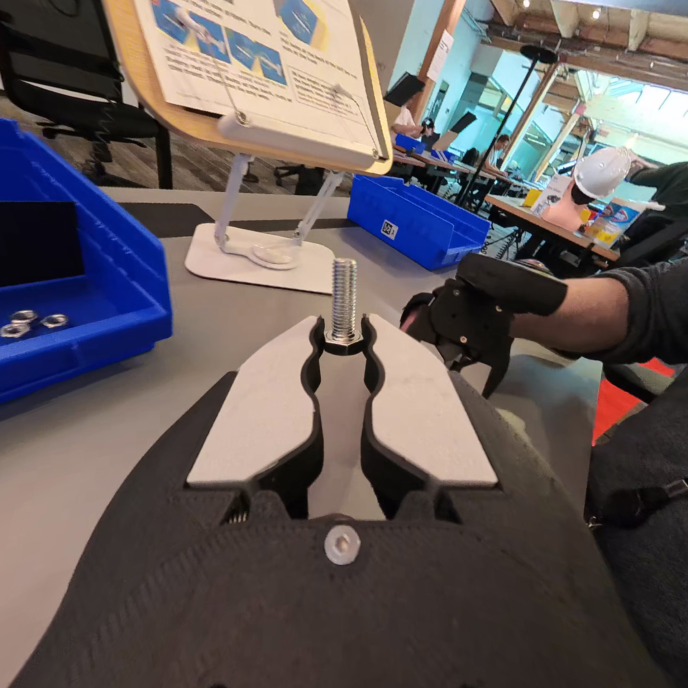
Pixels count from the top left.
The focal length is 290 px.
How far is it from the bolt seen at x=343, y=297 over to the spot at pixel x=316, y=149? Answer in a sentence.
I get 30.0 centimeters.

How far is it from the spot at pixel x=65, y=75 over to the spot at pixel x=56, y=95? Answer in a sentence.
I get 38.0 centimeters.

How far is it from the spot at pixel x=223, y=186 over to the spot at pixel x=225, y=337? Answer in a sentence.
I get 306.0 centimeters.

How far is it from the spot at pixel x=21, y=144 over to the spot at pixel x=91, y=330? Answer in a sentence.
I get 27.7 centimeters.

